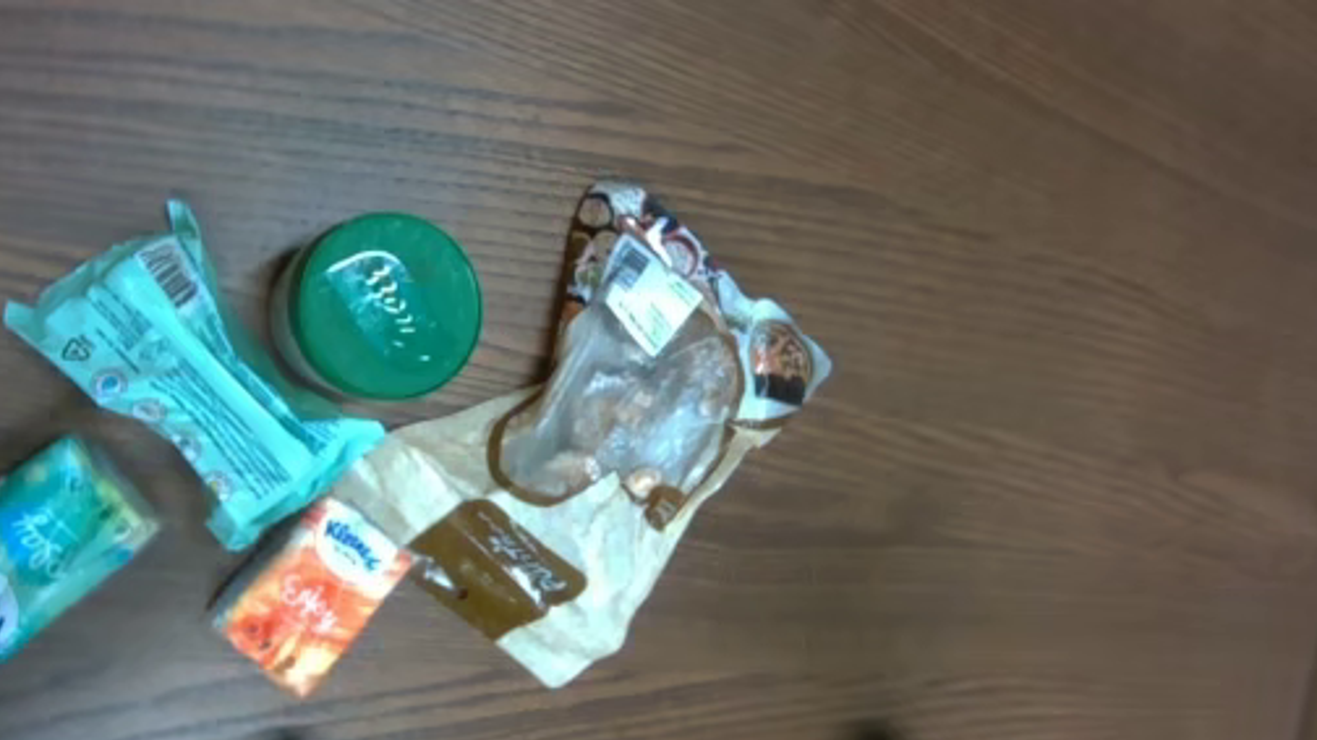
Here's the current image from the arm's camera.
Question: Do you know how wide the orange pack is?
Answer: 0.047 m

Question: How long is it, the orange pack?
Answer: 0.073 m

